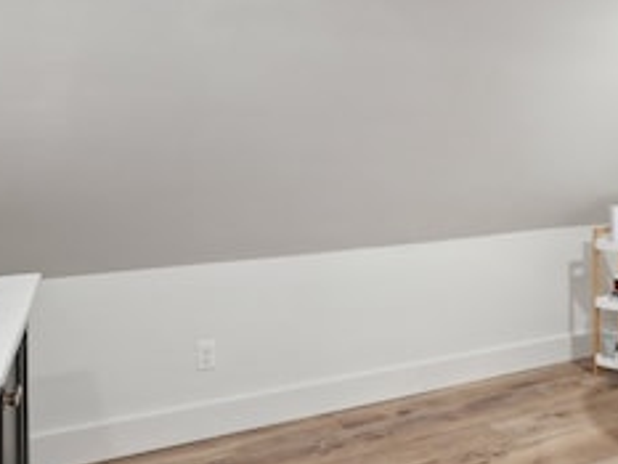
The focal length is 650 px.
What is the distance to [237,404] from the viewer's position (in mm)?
2994

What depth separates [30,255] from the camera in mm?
2582

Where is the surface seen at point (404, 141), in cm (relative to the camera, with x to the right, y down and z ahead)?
(40, -38, 255)

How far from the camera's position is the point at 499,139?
8.88 ft

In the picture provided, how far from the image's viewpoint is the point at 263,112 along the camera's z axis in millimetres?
2207

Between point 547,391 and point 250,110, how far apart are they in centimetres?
212

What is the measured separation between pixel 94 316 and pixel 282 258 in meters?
0.80

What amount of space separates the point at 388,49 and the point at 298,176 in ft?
2.22

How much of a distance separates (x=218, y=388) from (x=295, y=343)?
0.38 meters

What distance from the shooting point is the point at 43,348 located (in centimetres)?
273

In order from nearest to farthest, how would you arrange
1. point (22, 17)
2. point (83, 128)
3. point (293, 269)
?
1. point (22, 17)
2. point (83, 128)
3. point (293, 269)

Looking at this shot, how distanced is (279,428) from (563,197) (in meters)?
1.81

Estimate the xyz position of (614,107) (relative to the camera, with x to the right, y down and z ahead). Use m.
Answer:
(1.40, -0.57, 2.74)

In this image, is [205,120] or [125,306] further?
[125,306]

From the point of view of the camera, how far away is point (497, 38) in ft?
7.15

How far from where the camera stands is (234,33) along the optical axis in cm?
188

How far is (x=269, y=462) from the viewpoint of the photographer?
8.99 ft

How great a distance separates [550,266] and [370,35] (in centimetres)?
210

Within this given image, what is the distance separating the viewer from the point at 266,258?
9.75 ft

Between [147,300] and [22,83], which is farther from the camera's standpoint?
[147,300]

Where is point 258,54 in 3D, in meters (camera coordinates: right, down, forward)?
(-0.14, -0.56, 1.97)

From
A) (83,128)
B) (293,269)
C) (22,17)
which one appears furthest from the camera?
(293,269)
